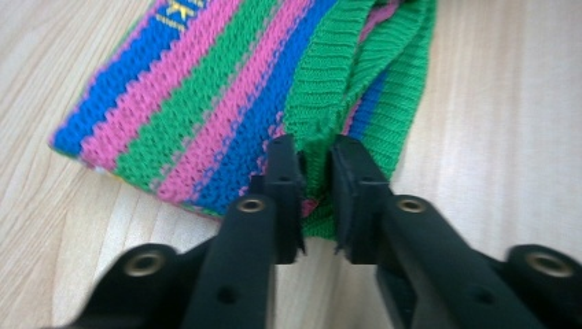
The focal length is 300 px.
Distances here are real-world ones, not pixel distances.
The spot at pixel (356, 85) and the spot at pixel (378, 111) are 1.3 centimeters apart.
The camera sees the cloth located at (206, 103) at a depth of 11.0 centimeters.
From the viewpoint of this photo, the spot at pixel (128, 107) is 10.3 centimeters away.
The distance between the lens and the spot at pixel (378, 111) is 11.3 centimeters.
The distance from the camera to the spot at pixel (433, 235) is 6.2 centimeters.
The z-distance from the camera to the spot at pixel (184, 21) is 12.0 centimeters.
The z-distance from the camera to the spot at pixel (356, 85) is 11.1 centimeters.
